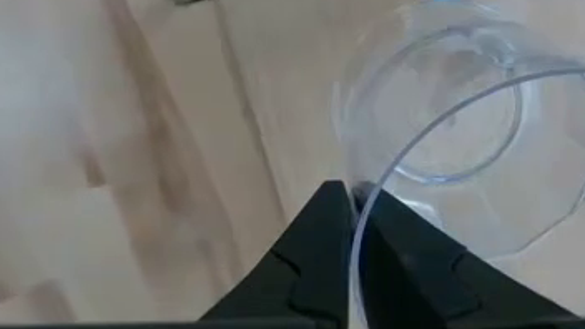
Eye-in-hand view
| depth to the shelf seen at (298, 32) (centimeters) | 18.2 |
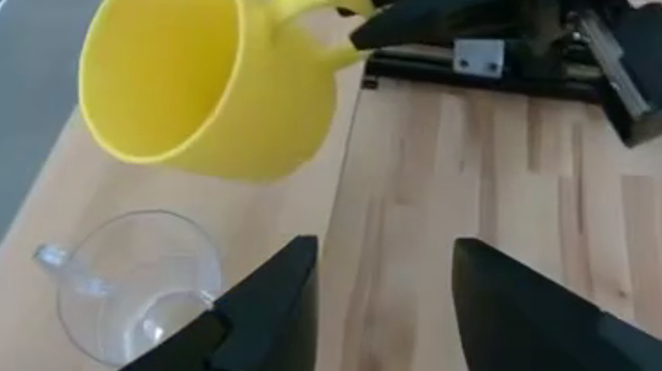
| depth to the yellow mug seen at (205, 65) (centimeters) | 26.1 |
